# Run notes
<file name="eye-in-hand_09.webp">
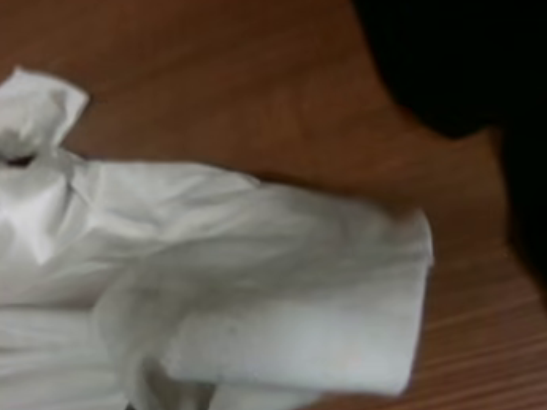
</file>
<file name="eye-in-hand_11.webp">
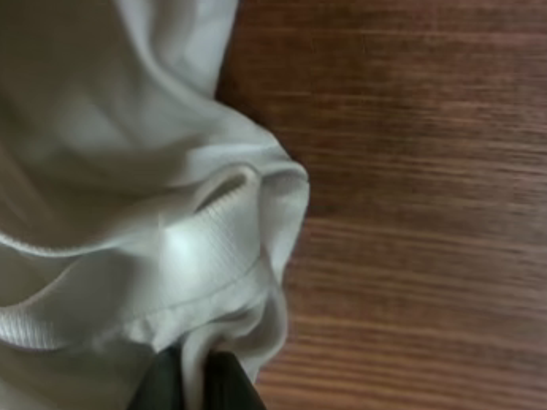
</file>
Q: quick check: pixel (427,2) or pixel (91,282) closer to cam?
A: pixel (427,2)
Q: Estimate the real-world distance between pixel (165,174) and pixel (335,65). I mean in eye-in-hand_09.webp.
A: 170 millimetres
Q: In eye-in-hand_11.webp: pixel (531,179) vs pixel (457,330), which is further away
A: pixel (457,330)
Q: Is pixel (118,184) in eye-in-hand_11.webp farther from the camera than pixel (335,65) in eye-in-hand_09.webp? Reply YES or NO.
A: NO
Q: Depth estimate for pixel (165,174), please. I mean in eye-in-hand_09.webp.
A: 435 millimetres
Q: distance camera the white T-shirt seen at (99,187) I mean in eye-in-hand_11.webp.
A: 133 millimetres
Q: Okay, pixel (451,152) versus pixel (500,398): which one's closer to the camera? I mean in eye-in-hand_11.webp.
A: pixel (451,152)
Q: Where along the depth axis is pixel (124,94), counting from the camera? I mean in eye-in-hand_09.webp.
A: 461 millimetres
